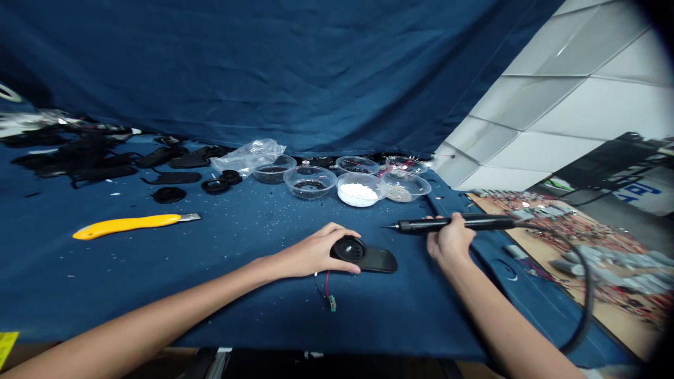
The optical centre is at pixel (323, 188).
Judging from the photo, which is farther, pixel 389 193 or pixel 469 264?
pixel 389 193

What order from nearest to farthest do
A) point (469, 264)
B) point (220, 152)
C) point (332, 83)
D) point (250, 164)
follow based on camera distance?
1. point (469, 264)
2. point (332, 83)
3. point (250, 164)
4. point (220, 152)

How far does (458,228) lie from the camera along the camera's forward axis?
29.6 centimetres

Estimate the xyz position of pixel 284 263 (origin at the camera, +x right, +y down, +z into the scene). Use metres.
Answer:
(-0.054, 0.136, 0.227)

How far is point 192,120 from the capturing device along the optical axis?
521 millimetres

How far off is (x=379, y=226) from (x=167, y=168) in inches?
24.25

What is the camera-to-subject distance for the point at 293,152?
0.555 metres

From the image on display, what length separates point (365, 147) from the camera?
0.580 metres

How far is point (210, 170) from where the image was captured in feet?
1.658

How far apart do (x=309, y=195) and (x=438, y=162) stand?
1.830 feet

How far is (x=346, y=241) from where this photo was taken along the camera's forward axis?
0.970 feet

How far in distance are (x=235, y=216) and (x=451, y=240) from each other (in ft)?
1.383

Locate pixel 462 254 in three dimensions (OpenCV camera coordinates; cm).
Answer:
(21.7, 13.7, 26.0)

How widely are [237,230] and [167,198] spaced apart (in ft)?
0.689

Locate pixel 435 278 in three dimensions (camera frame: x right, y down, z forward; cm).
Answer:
(20.4, 21.7, 30.3)

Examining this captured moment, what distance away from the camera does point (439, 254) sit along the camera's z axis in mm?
281

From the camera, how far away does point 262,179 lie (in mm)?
479

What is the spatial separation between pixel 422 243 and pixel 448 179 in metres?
0.396

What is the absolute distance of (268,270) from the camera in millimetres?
217

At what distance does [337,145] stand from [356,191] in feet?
0.718

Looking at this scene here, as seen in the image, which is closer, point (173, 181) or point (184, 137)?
point (173, 181)

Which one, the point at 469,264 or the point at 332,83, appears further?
the point at 332,83

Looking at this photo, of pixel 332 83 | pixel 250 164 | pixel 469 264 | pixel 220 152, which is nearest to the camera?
pixel 469 264
